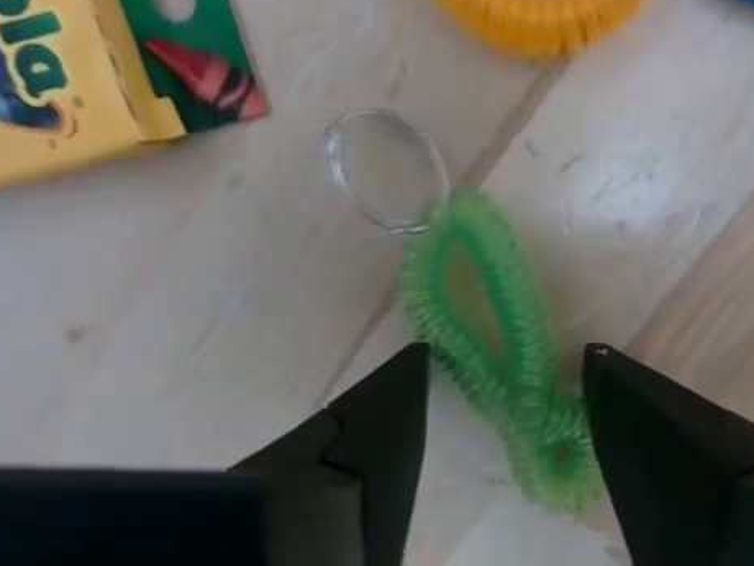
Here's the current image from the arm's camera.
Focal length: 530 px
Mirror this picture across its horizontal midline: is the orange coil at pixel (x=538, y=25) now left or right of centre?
right

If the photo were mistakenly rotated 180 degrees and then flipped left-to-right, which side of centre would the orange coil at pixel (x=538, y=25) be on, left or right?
right

